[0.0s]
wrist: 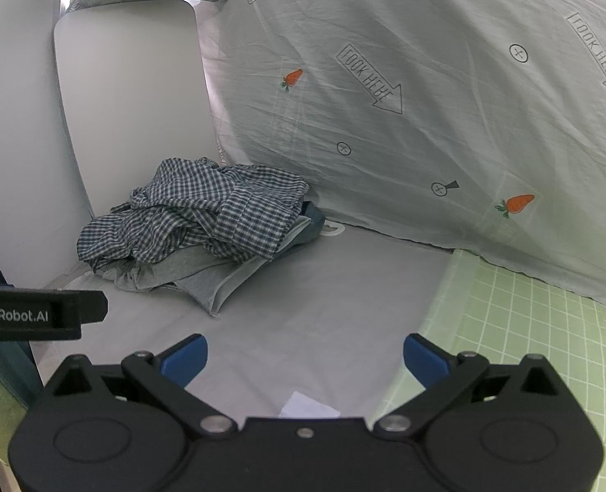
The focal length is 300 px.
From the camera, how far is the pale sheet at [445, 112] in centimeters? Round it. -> 37 centimeters
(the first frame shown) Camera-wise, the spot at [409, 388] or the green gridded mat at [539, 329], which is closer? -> the spot at [409, 388]
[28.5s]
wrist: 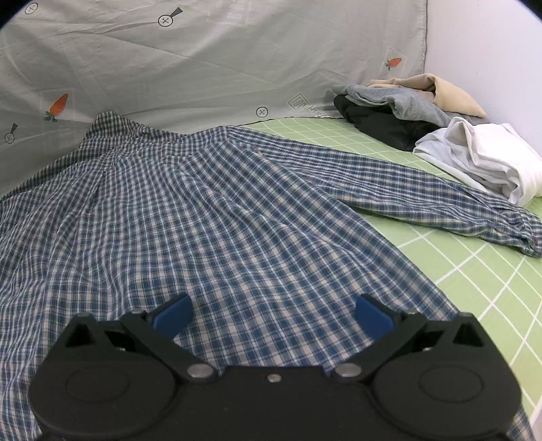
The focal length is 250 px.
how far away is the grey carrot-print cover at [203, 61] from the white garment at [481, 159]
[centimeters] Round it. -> 52 centimeters
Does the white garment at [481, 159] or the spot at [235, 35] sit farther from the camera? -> the spot at [235, 35]
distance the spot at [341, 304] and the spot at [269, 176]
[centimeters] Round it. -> 13 centimeters
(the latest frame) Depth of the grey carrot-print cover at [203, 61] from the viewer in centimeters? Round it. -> 39 centimeters
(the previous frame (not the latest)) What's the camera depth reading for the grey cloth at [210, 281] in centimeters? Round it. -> 41 centimeters
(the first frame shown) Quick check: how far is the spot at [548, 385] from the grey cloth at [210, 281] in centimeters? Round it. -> 41 centimeters
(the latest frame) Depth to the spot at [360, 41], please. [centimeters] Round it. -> 48 centimeters
